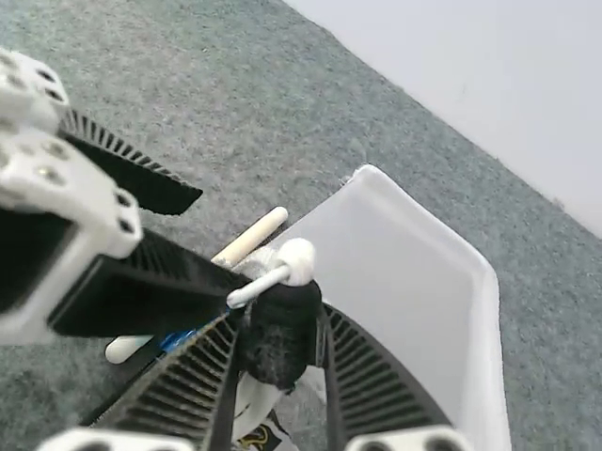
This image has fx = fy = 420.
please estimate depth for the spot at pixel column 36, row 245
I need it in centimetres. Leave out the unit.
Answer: 9.4
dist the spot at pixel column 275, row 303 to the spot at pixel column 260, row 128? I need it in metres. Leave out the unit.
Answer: 0.257
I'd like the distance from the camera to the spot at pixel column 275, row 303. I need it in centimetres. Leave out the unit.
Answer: 11.8
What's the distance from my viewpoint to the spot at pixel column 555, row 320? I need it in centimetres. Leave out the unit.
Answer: 31.8
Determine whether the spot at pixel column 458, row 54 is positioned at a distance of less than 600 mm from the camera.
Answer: yes
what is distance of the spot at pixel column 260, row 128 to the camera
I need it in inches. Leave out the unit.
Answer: 13.8
